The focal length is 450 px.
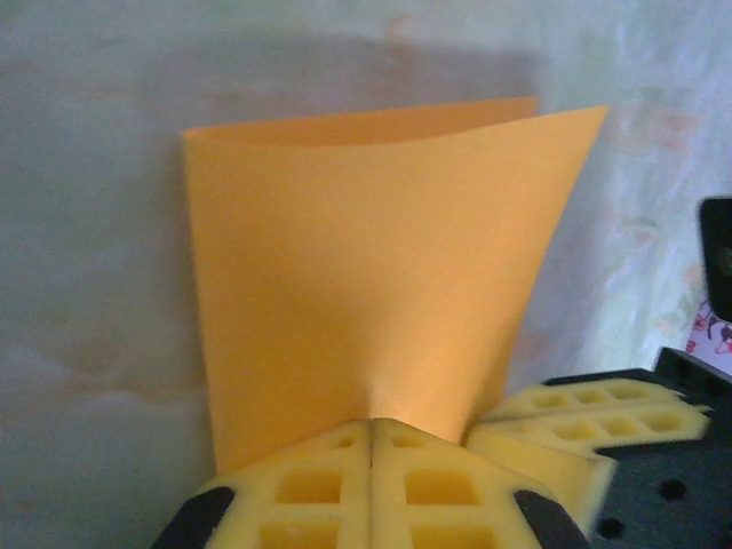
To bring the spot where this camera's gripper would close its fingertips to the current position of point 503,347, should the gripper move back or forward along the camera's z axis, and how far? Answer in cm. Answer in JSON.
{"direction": "forward", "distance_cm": 4.0}

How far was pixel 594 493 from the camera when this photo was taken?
0.108m

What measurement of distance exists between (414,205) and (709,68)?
25.5 centimetres

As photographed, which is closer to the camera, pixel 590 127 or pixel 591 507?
pixel 591 507

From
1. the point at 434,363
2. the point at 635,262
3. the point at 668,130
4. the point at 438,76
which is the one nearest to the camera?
the point at 438,76

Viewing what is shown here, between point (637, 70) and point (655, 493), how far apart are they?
0.142 meters

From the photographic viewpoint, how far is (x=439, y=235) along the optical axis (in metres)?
0.090

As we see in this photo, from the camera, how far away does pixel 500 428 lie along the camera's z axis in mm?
129

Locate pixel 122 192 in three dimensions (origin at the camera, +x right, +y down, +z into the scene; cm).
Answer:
(-2.8, -0.9, 5.2)

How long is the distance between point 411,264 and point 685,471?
86 millimetres

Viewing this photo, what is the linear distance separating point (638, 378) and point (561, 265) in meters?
0.045

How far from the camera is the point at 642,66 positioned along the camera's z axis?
0.540 ft

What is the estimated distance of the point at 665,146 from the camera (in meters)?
0.219

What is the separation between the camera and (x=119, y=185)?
0.168 ft

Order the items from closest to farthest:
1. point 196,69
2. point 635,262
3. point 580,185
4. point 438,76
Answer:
point 196,69 < point 438,76 < point 580,185 < point 635,262

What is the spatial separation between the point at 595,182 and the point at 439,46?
104 millimetres

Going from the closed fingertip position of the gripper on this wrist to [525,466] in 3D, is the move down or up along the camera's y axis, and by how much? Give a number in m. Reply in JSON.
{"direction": "down", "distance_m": 0.021}

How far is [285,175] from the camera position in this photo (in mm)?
61

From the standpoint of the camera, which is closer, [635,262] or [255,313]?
[255,313]

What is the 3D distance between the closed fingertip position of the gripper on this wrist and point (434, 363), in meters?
0.020

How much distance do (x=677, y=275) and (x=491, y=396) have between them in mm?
290

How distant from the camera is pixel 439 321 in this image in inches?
3.99

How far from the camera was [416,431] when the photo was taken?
8.3 cm

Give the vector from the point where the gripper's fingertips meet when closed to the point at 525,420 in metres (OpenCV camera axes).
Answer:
(0.046, 0.013, 0.036)

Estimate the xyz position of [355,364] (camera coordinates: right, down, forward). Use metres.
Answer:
(-0.002, 0.017, 0.084)

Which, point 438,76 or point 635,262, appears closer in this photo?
point 438,76

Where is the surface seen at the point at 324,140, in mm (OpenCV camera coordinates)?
(-6, -20, 68)
